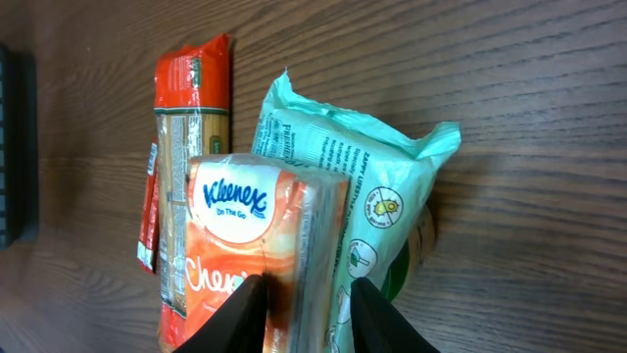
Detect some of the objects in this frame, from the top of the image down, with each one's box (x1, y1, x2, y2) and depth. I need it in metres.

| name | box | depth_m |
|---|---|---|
| red spaghetti package | [154, 34, 230, 351] | 0.265 |
| black plastic crate | [0, 44, 39, 249] | 0.527 |
| light green plastic packet | [252, 72, 460, 353] | 0.097 |
| red spaghetti package | [137, 138, 158, 273] | 0.363 |
| orange Kleenex tissue pack | [184, 154, 348, 352] | 0.097 |

